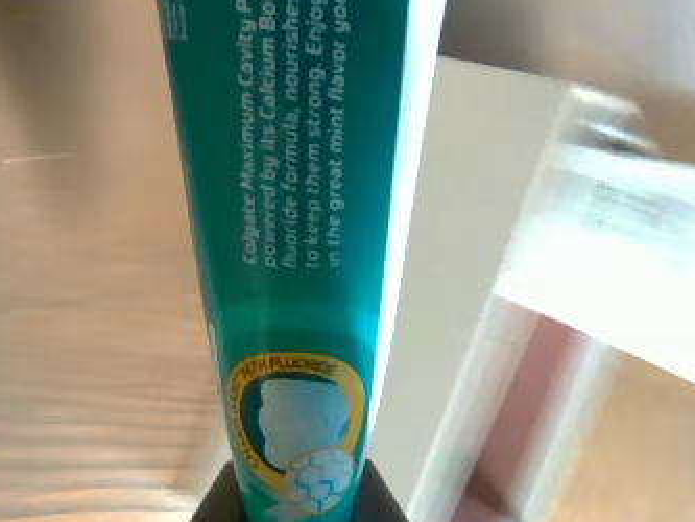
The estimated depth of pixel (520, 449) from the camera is 38 centimetres.
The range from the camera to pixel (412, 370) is 22 centimetres.
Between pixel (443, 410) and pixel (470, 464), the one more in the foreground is pixel (443, 410).
